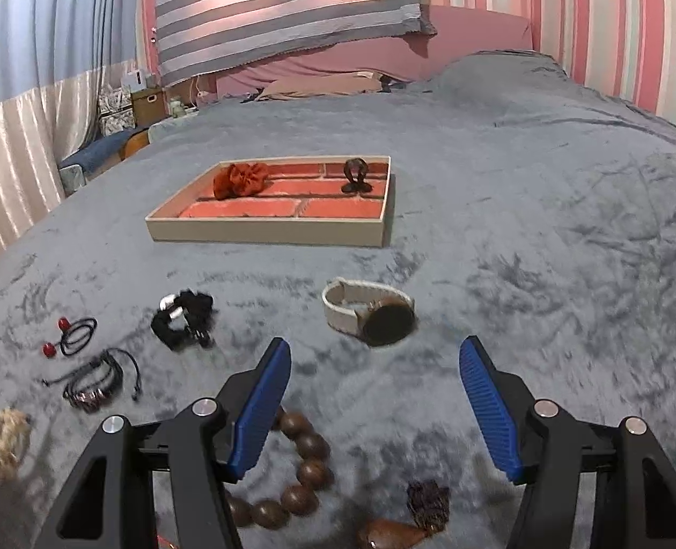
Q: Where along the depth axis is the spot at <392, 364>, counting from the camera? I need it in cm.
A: 24.6 centimetres
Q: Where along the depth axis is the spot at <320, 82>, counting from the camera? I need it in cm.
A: 161.9 centimetres
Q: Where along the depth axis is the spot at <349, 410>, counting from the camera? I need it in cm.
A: 21.8 centimetres
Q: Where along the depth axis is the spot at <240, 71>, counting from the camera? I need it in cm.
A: 171.8 centimetres
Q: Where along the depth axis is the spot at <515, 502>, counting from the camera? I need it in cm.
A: 14.2 centimetres
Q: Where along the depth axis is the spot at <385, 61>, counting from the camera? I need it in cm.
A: 161.6 centimetres
